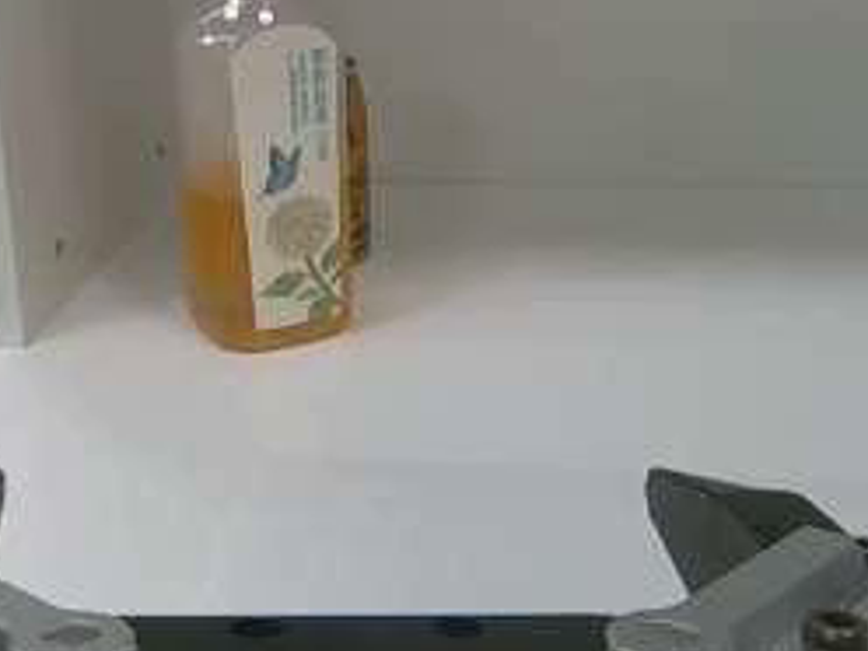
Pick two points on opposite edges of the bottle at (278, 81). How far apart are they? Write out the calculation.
Physical size ≈ 6.1 cm
Edge pixels: (181, 86), (342, 79)
Size in pixels = sqrt((342 - 181)^2 + (86 - 79)^2) = 161 px
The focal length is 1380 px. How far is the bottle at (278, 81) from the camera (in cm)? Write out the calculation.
Distance from the camera = focal length * physical size / size in pixels = 1380 * 6.1 / 161 = 52.3 cm
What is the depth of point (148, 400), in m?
0.51
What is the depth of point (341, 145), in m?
0.54
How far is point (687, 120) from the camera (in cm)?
71.3
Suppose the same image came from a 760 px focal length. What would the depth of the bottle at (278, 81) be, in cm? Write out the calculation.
Distance from the camera = focal length * physical size / size in pixels = 760 * 6.1 / 161 = 28.8 cm
